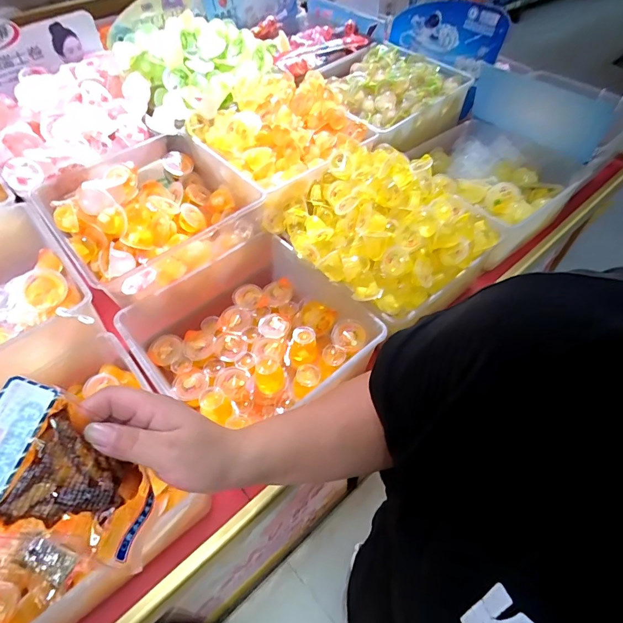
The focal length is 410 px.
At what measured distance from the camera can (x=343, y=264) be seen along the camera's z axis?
63.6 cm

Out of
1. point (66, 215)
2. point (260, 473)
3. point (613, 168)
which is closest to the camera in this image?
point (260, 473)

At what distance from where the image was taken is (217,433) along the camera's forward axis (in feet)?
0.927

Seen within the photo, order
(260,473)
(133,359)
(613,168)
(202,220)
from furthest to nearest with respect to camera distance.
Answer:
(613,168) > (202,220) > (133,359) > (260,473)

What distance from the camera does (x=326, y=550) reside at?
1.154m

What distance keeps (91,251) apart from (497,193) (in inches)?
30.84

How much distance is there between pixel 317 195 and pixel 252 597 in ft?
3.471

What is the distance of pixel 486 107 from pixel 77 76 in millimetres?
879

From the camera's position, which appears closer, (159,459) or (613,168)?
(159,459)

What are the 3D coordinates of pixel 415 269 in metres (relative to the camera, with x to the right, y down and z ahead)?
(0.160, -0.064, 0.626)

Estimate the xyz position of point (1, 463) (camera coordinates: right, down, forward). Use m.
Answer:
(-0.162, 0.079, 0.213)

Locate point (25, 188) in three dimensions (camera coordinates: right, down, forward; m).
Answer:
(-0.502, -0.217, 0.717)

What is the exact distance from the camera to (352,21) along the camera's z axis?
1.061 metres

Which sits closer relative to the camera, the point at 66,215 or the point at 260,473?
the point at 260,473

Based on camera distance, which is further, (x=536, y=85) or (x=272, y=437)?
(x=536, y=85)

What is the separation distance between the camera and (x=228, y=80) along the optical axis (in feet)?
2.861

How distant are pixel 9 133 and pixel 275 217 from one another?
518 mm

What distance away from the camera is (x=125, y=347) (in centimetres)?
59.3

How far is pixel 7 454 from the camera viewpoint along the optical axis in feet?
0.708

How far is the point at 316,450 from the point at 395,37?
3.621 ft

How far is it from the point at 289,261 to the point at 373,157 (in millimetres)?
241

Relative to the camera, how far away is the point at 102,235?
2.288 ft

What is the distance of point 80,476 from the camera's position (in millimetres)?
234
